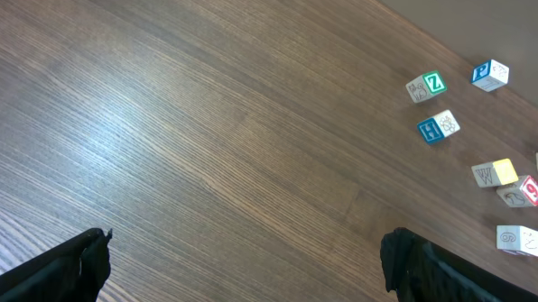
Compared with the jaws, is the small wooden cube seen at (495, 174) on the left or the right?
right
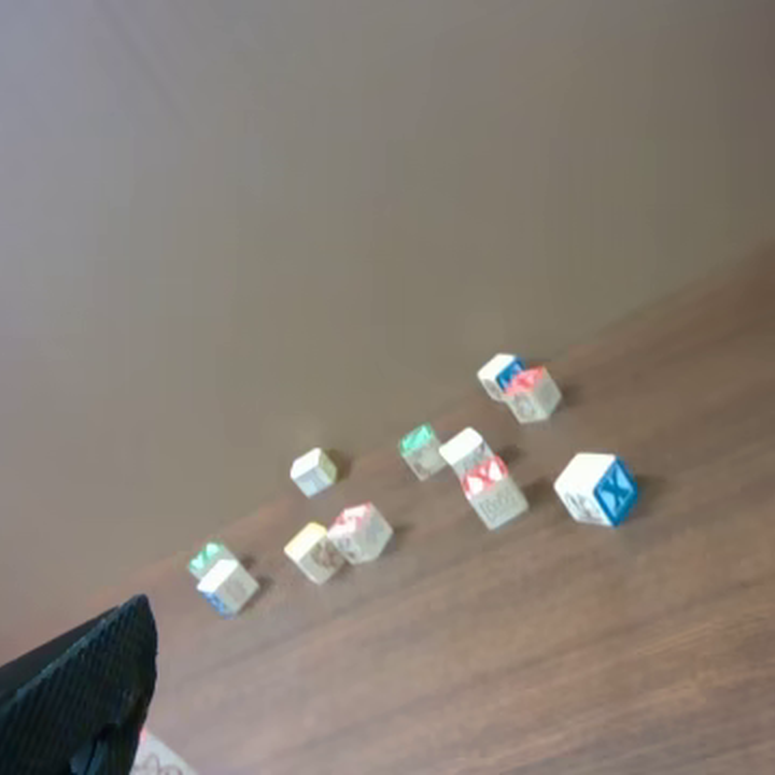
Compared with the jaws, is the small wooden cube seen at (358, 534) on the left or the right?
left
